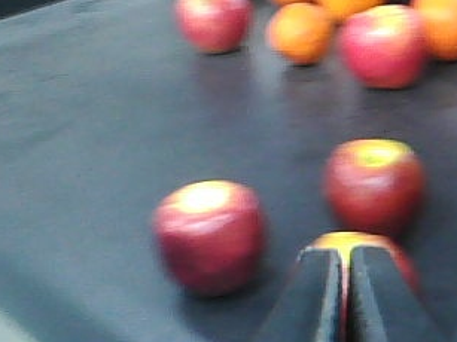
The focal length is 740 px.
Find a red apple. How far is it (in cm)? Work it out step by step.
Location: (209, 223)
Opposite edges: (196, 183), (228, 292)
Span in the image = sqrt((228 - 196)**2 + (292 - 183)**2) = 114 px
Physical span ~ 8.1 cm
Distance = focal length * physical span / span in the image = 740 * 8.1 / 114 = 52.6 cm
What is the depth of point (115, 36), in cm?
113.4
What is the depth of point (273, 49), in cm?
100.4
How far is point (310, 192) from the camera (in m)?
0.653
